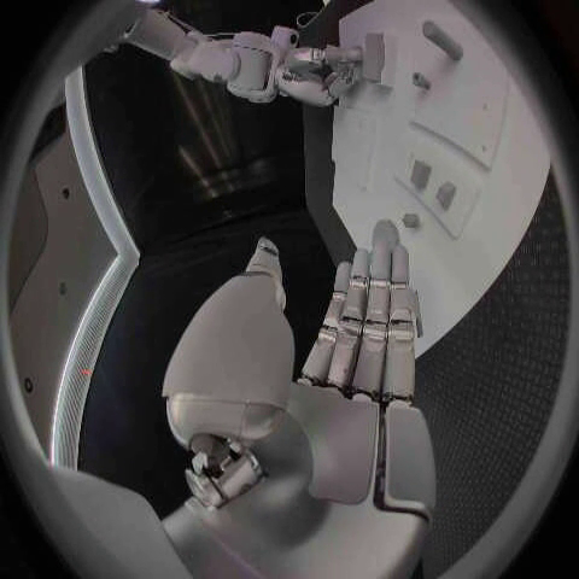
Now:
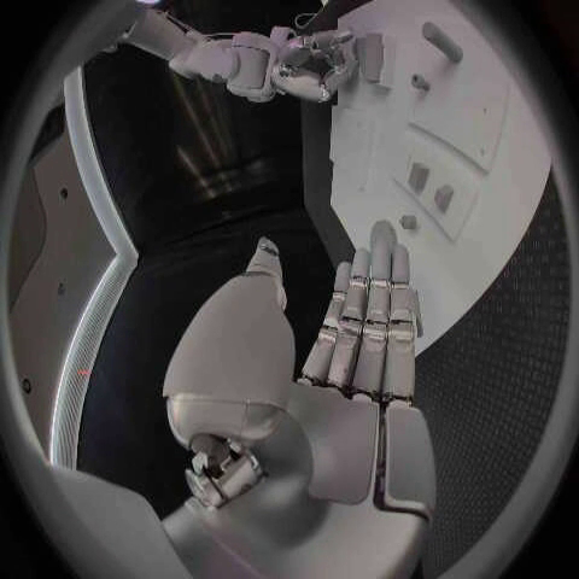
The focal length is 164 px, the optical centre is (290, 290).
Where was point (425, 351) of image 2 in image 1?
[425, 352]
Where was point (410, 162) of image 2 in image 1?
[412, 160]
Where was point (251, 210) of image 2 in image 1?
[252, 210]
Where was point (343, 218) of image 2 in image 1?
[344, 218]
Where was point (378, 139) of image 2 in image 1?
[379, 138]
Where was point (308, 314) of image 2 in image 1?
[308, 314]
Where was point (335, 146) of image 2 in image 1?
[337, 146]
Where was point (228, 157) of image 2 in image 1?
[230, 157]
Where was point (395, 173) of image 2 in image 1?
[396, 172]
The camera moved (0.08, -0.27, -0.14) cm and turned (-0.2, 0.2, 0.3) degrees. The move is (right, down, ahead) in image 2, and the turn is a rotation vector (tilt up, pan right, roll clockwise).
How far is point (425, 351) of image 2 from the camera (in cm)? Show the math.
In image 1: (425, 352)
Lens distortion: too large to triangulate
Depth by eye ≈ 17.5 cm
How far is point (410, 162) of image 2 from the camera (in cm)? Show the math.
In image 1: (412, 160)
Lens distortion: too large to triangulate
Depth by eye ≈ 15.2 cm
